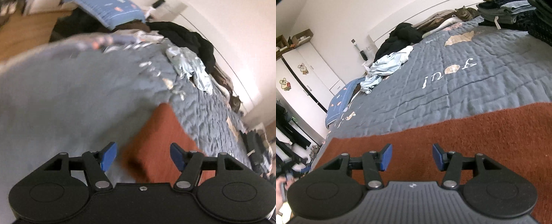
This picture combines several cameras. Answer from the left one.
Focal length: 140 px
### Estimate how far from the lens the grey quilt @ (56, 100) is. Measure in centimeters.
Its depth is about 17.5 cm.

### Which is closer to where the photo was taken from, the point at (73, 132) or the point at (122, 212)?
Should be the point at (122, 212).

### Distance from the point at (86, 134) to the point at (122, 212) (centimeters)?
Estimated: 15.2 cm.

